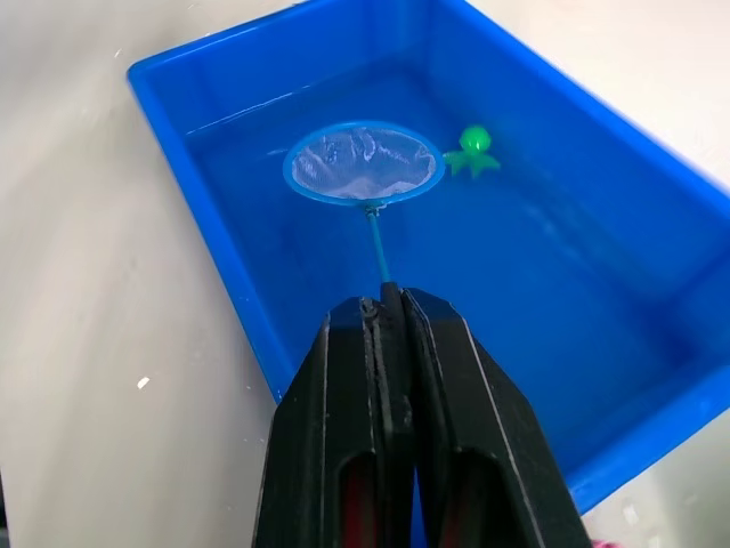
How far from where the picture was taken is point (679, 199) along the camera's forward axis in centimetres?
17.6

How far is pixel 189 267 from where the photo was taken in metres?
0.249

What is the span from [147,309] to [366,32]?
21.2cm

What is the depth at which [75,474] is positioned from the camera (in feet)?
0.655

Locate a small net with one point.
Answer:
[362, 161]

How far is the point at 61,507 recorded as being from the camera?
19.3cm

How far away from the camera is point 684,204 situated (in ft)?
0.573

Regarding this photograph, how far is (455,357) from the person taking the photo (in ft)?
0.218

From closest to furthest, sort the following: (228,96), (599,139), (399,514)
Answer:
(399,514), (599,139), (228,96)

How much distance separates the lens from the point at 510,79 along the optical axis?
0.227 meters

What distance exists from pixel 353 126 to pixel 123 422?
195 millimetres

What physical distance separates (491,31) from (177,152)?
0.173 meters

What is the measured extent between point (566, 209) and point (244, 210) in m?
0.173

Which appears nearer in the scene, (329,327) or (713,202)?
(329,327)

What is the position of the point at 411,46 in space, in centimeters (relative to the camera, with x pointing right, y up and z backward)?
(3.0, 14.3, -28.3)

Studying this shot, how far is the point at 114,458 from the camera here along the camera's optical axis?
20.2cm

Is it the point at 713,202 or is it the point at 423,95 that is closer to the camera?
the point at 713,202

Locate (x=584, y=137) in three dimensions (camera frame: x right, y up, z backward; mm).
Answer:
(101, 61, -204)
